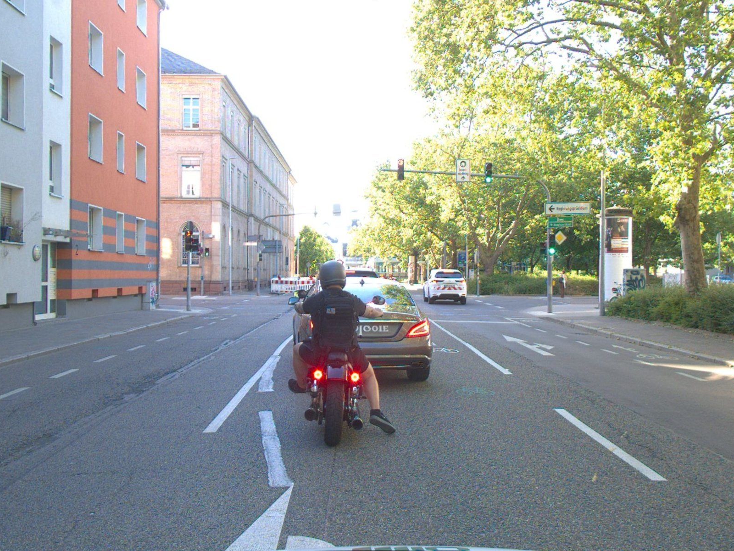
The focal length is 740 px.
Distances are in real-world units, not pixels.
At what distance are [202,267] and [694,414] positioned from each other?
4222 cm

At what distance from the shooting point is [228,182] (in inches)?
2017

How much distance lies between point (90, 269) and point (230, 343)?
885 centimetres

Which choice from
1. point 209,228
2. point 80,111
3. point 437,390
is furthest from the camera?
point 209,228

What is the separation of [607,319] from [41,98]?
59.5ft

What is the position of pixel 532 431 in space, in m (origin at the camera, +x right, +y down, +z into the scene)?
(1.65, 1.48, 7.36)

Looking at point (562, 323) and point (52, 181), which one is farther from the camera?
point (562, 323)

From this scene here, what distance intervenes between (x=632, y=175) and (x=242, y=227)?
29.1 m

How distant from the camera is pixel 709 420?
8.06m

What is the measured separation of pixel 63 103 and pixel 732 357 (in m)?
18.4

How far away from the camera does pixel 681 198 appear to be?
21112 millimetres

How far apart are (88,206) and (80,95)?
3239mm

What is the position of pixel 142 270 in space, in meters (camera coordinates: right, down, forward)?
(-8.74, -0.17, 28.90)

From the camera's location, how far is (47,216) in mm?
20191

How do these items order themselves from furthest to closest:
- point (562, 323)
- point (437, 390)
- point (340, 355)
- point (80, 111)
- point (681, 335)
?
point (562, 323), point (80, 111), point (681, 335), point (437, 390), point (340, 355)

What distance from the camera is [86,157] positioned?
22.9 m

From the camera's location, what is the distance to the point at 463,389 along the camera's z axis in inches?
390

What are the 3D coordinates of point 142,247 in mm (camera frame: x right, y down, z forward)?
(-8937, -1055, 29512)

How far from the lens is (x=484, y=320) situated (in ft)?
82.1

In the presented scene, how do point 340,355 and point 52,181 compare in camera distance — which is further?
point 52,181

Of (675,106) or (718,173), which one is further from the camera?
(718,173)

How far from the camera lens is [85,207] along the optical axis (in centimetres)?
2289

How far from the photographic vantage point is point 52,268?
2151 cm
